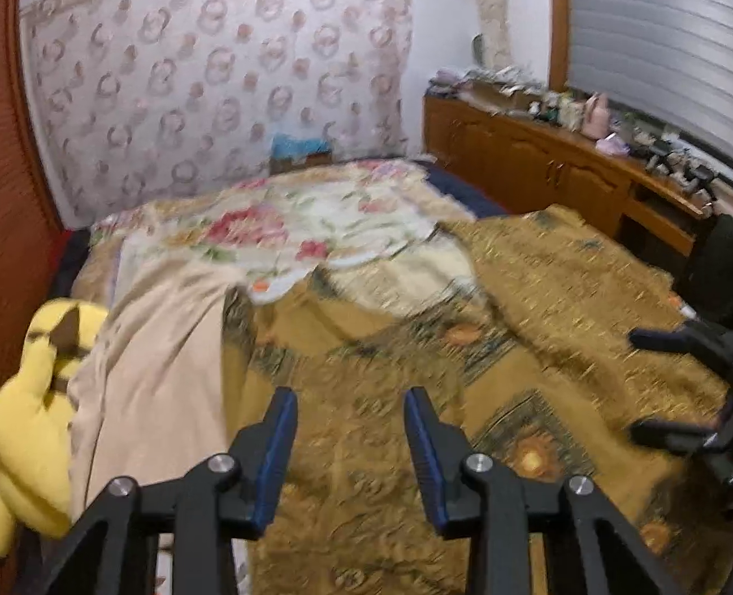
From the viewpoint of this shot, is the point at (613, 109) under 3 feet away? No.
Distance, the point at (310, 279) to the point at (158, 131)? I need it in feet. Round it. Close to 6 feet.
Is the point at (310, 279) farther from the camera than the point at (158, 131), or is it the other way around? That would be the point at (158, 131).
